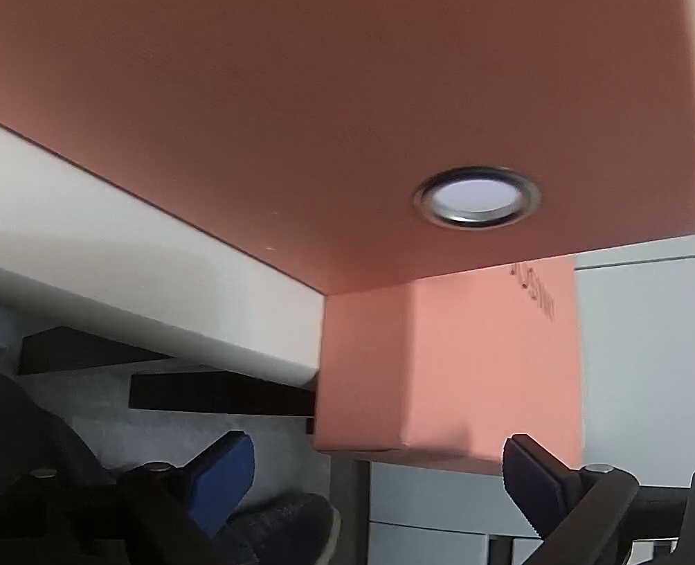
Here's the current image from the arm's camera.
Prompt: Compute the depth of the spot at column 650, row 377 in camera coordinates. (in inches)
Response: It's roughly 22.5 in from the lens.

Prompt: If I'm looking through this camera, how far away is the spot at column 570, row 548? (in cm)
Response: 6.7 cm.

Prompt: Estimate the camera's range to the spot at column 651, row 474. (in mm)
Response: Somewhere near 539 mm.

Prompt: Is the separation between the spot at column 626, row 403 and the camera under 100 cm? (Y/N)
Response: Y

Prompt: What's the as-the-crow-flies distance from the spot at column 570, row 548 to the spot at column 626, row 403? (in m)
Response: About 0.617 m apart.

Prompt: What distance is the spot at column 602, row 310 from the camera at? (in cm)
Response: The depth is 62.8 cm.

